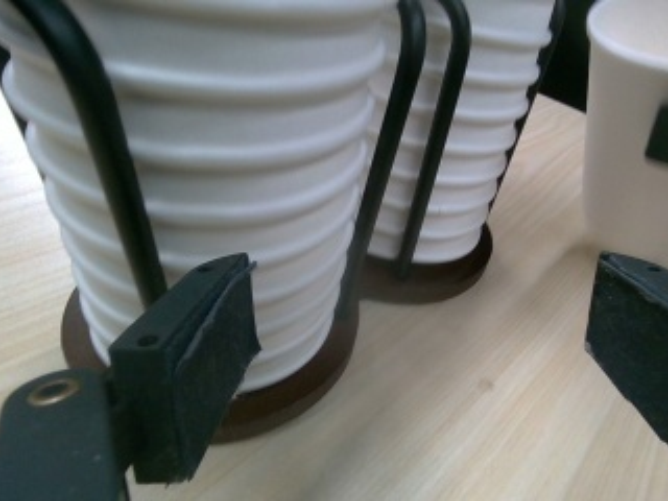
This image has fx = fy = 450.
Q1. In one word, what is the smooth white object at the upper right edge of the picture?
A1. Cup

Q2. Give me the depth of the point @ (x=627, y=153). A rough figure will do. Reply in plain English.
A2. The point @ (x=627, y=153) has a depth from the camera of 18 centimeters.

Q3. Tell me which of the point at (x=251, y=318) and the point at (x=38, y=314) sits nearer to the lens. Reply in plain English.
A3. Comparing the point at (x=251, y=318) and the point at (x=38, y=314), the smaller distance from the camera belongs to the point at (x=251, y=318).

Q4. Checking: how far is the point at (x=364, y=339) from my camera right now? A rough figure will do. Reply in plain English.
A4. The range from the camera to the point at (x=364, y=339) is 19 centimeters.

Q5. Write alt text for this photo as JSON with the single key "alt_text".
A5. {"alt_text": "Close-up of two ribbed white pots in black wire holders with brown bases on a light wooden surface, with black gripper fingers in the foreground."}

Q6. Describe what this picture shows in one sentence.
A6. Two white ribbed containers stand in black wire frames with round brown bases on a pale wood-grain surface, with a smooth white cup to the right and black gripper fingers in front.

